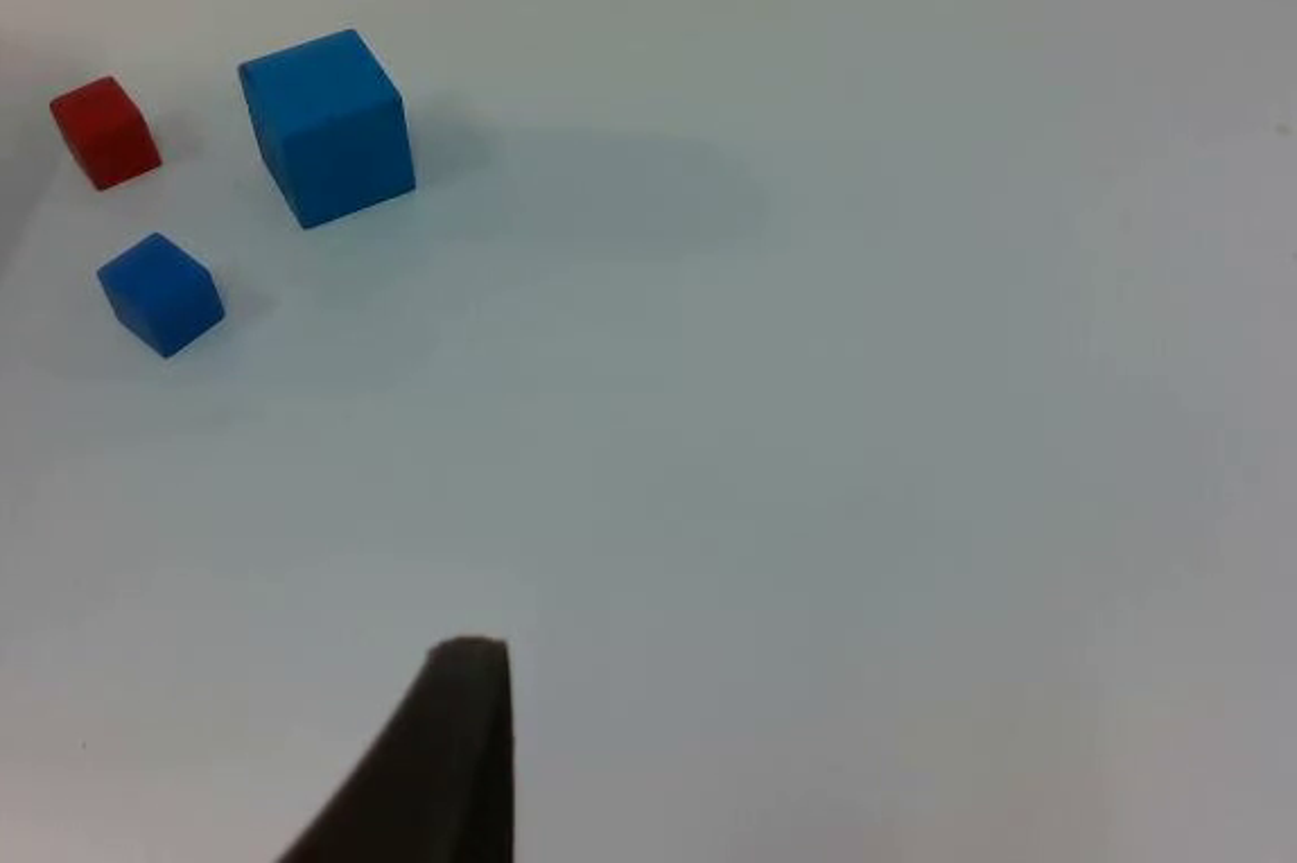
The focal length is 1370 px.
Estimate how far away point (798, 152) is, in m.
0.576
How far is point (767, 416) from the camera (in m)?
0.484
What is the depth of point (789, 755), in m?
0.402
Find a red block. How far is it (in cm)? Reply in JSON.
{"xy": [105, 129], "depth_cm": 55.0}
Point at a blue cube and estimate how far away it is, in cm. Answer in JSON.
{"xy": [326, 107], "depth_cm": 51.7}
